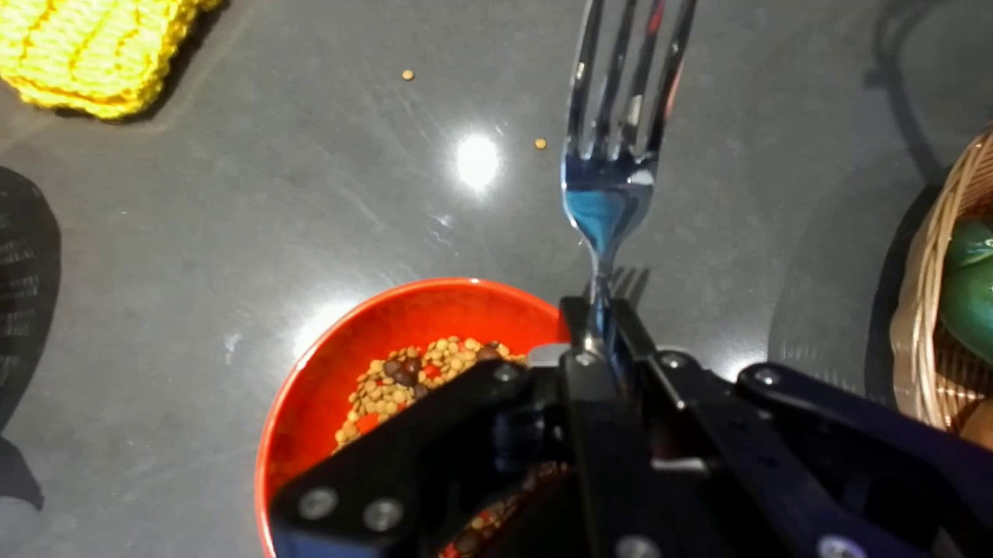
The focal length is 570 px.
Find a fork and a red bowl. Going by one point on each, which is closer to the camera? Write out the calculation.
Fork: pixel (608, 169), depth ≈ 14.9 cm
Red bowl: pixel (432, 308), depth ≈ 23.3 cm
Compare the depths: 14.9 < 23.3
Closer: fork
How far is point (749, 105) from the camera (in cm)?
31.2
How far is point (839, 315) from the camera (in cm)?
28.7
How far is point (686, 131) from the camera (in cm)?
30.6
